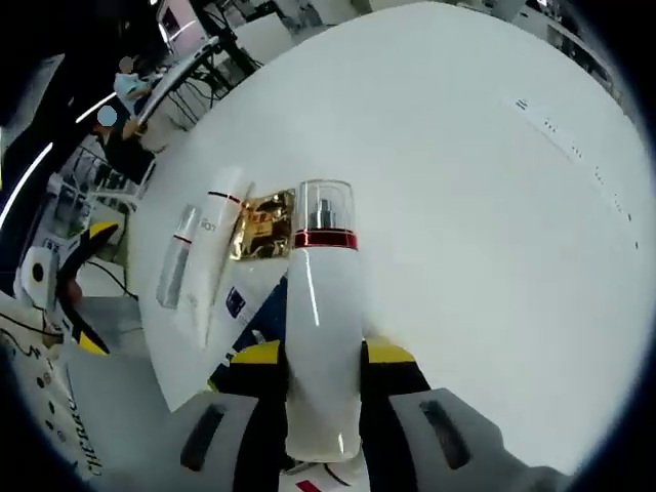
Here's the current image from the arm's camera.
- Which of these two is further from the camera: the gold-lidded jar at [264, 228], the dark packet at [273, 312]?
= gold-lidded jar
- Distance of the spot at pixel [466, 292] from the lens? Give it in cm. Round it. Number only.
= 12
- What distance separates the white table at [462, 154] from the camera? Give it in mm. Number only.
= 144
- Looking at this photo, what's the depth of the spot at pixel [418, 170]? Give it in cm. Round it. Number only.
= 15
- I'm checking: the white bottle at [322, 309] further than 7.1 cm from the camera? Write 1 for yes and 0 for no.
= 1
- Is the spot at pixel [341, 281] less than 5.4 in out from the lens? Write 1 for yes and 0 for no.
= 1
